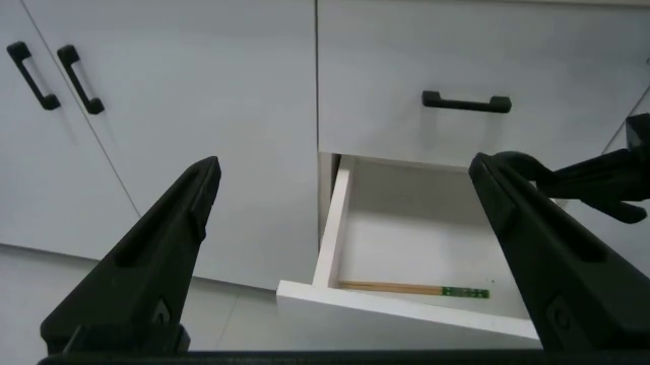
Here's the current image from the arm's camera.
* **camera depth of the open drawer at (x=329, y=238) (m):** 0.439
